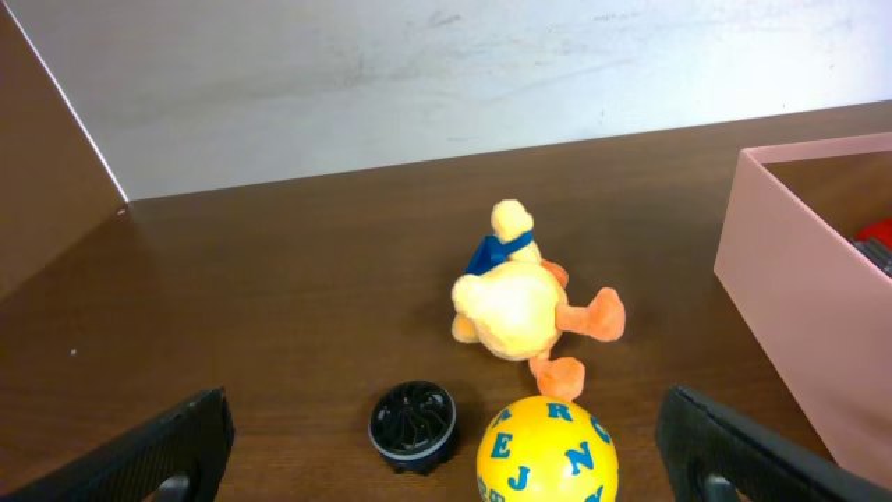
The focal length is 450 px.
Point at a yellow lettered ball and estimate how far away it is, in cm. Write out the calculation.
Location: (547, 453)
Opposite edges: (478, 449), (613, 449)
Apparent size = 613 - 478 = 135 px
True size ≈ 6.5 cm
Distance from the camera = focal length * true size / apparent size = 450 * 6.5 / 135 = 21.7 cm
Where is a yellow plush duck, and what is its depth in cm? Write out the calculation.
Location: (516, 314)
Opposite edges: (473, 261), (594, 338)
Apparent size = sqrt((594 - 473)^2 + (338 - 261)^2) = 143 px
True size ≈ 9.9 cm
Distance from the camera = focal length * true size / apparent size = 450 * 9.9 / 143 = 31.2 cm
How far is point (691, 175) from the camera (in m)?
0.485
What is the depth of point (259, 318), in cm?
39.9
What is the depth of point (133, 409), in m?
0.334
